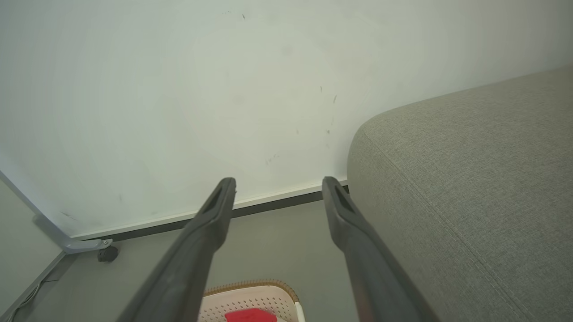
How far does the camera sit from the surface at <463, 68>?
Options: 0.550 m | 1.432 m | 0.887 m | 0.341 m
0.550 m
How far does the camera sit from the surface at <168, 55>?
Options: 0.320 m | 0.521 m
0.521 m
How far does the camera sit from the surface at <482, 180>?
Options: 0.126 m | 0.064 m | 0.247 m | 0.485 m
0.247 m
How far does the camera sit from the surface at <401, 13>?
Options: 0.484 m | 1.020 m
0.484 m
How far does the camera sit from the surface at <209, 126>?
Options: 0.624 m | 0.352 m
0.624 m
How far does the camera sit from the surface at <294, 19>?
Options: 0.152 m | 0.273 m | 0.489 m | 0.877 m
0.489 m
